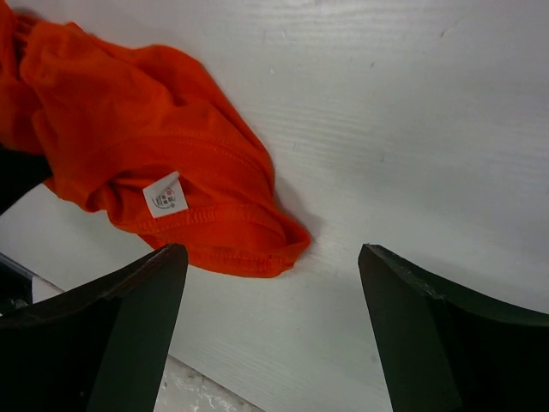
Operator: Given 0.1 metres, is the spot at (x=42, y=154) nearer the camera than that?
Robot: no
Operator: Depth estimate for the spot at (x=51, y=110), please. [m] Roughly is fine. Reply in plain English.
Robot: It's 0.24 metres away.
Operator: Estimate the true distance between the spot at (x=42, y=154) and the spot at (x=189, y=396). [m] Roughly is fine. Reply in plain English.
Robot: It's about 0.24 metres.
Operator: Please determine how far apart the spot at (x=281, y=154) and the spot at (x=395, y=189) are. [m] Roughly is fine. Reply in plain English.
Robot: Roughly 0.07 metres.
